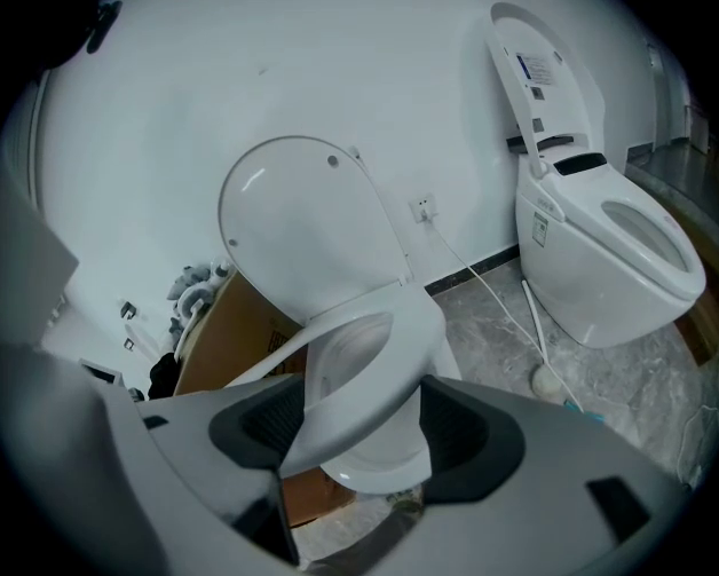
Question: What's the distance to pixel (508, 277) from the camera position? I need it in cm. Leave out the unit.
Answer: 65.2

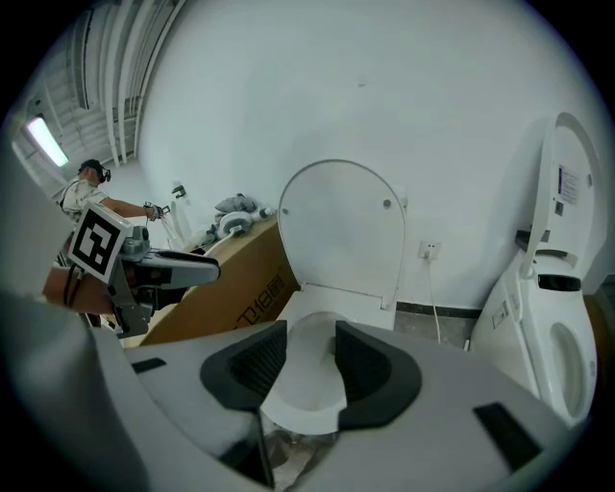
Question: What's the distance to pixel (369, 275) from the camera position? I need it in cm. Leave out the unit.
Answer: 38.5

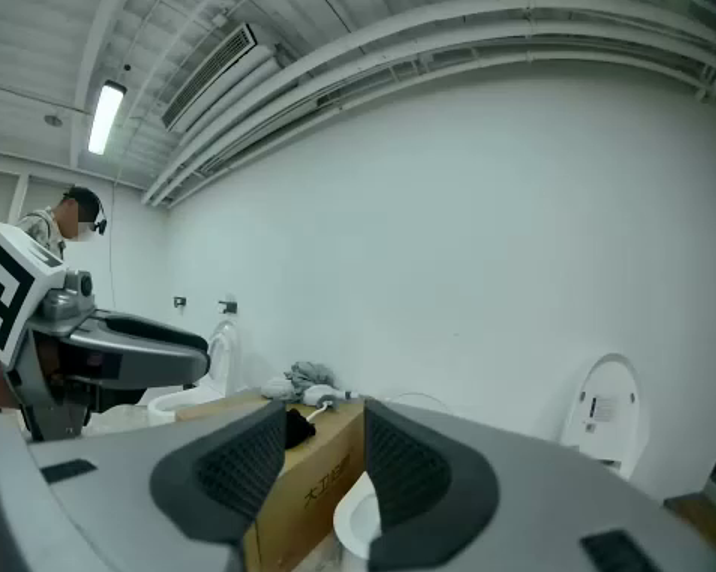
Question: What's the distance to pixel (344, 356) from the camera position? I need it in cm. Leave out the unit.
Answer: 129.1

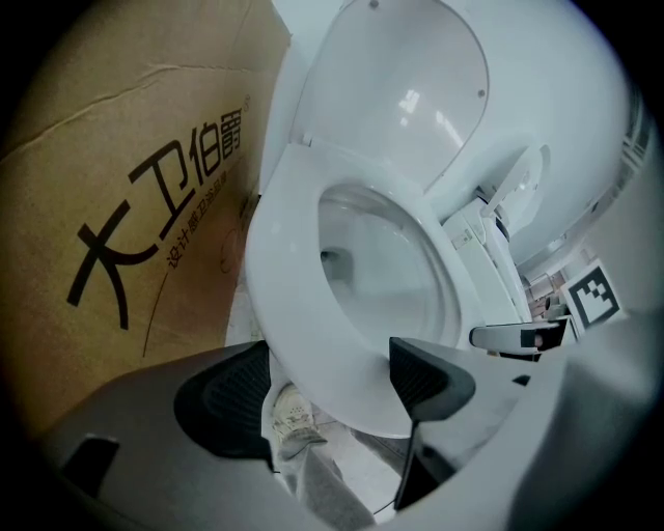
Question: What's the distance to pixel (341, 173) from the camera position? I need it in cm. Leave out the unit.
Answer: 24.1

